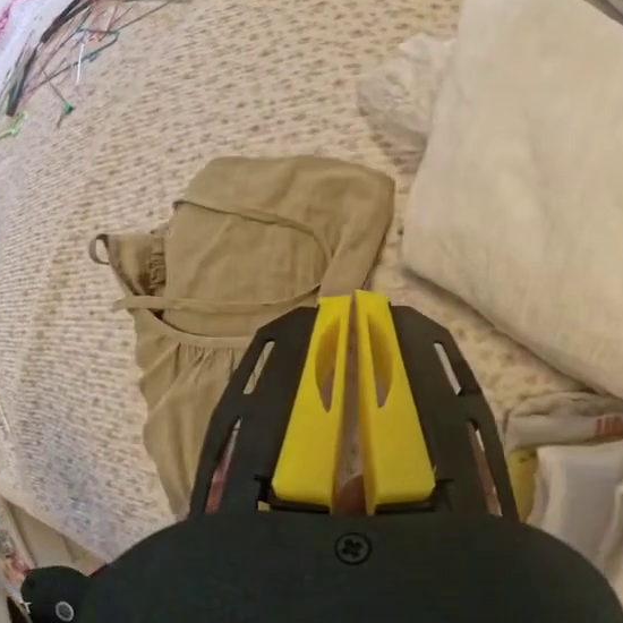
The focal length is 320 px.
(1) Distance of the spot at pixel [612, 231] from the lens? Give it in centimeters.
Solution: 10.1 centimeters
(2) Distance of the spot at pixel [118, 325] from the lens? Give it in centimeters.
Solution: 36.6 centimeters
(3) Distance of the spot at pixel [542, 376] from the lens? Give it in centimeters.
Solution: 21.8 centimeters
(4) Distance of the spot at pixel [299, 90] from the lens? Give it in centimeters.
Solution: 29.6 centimeters
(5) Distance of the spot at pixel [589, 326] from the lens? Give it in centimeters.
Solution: 12.2 centimeters
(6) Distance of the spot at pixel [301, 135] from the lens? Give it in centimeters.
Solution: 29.3 centimeters
